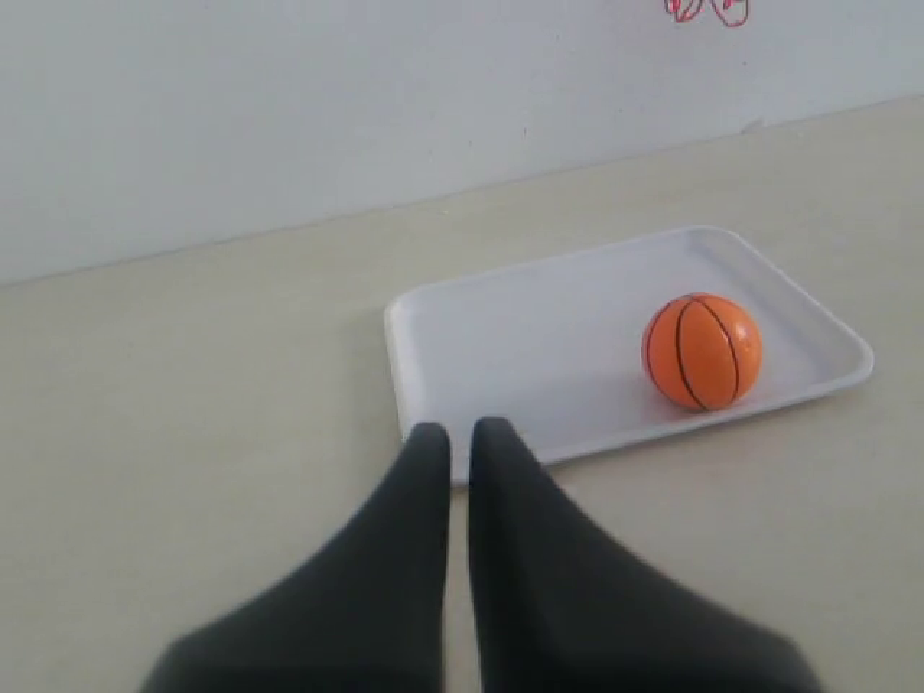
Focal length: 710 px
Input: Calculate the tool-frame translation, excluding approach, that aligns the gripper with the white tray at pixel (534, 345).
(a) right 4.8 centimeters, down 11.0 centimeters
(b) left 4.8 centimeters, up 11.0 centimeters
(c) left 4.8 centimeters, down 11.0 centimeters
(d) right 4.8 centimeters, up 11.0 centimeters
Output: a
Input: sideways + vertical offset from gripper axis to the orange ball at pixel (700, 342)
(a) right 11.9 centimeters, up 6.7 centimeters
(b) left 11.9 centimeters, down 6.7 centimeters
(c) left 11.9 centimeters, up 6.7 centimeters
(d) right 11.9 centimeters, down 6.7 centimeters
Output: d
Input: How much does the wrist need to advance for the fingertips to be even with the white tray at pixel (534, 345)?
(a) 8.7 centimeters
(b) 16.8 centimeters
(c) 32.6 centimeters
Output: c
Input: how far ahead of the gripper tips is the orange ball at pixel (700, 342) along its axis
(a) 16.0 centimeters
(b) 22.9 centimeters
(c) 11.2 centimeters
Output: b
